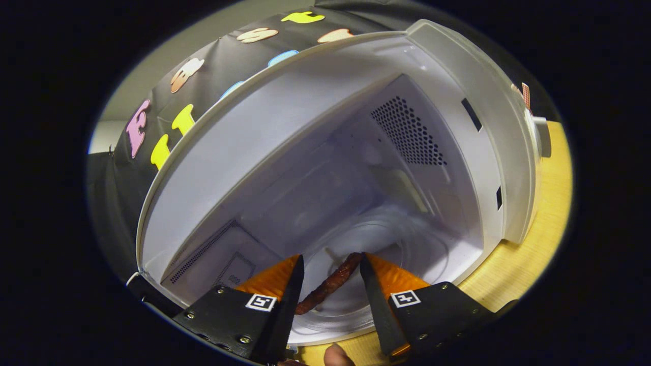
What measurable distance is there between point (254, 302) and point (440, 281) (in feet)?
0.513

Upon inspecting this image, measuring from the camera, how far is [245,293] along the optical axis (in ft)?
0.197

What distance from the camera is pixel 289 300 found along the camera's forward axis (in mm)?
69

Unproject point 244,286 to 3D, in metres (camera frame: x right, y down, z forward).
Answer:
(-0.052, 0.067, 0.074)

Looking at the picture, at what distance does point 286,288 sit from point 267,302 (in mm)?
24

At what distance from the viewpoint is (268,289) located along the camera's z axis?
0.246 ft

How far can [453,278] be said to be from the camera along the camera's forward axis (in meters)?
0.099

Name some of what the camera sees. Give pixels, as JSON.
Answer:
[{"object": "desk", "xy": [539, 243]}, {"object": "glass turntable", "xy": [407, 243]}, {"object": "long dark-red sausage", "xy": [330, 284]}, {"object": "perforated vent", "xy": [409, 132]}]

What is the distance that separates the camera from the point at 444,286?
57 mm

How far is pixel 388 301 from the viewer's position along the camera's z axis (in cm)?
6.1

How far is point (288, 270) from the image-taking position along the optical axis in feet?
0.341

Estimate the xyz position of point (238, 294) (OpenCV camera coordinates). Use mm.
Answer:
(-46, 61, 58)

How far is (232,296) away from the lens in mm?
54
